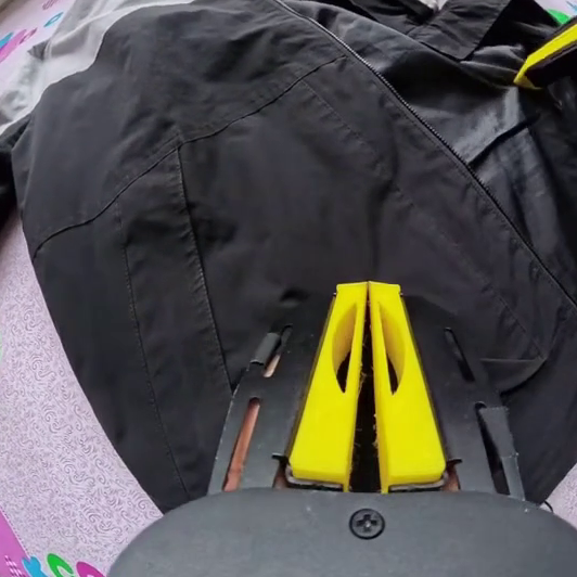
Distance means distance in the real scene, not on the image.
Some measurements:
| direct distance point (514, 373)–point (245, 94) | 11.4in |
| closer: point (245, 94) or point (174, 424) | point (174, 424) |
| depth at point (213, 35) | 8.6in |
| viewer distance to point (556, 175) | 7.8in |
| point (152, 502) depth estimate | 7.4in |
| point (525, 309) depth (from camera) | 7.0in |
